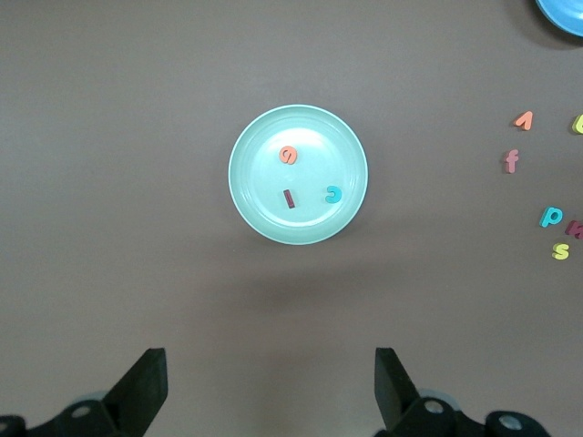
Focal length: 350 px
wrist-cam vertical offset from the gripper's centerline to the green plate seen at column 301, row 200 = Up by 6.2 centimetres
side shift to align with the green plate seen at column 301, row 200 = Right by 2.0 centimetres
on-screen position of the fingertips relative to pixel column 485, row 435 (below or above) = Above
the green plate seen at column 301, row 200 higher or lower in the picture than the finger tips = Higher
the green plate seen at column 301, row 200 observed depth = 52.4 centimetres
